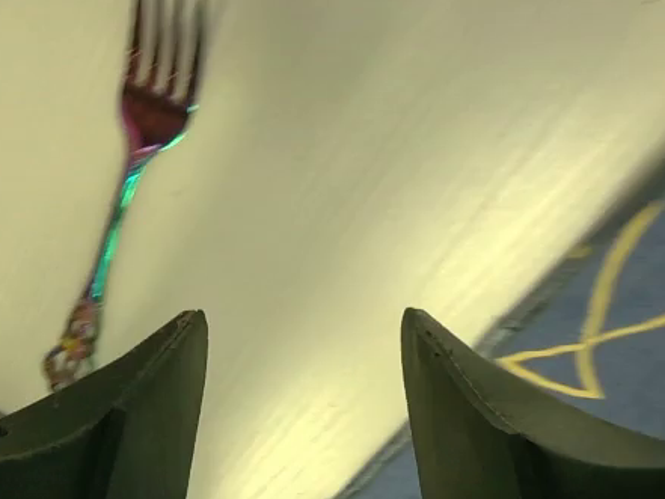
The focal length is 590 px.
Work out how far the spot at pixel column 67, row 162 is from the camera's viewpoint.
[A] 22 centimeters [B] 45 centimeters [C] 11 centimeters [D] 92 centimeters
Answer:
[A]
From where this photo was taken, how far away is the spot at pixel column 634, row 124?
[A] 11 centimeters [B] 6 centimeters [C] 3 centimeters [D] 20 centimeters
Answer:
[D]
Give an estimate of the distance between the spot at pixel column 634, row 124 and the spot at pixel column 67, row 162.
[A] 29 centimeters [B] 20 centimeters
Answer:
[B]
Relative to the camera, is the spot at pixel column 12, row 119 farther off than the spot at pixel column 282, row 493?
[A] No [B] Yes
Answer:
[A]
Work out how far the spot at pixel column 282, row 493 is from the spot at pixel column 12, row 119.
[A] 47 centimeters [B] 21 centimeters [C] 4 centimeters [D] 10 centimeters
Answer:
[B]
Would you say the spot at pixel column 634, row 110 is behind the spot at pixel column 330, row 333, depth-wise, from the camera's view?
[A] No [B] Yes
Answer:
[A]
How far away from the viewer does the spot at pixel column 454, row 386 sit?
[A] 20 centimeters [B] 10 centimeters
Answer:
[B]
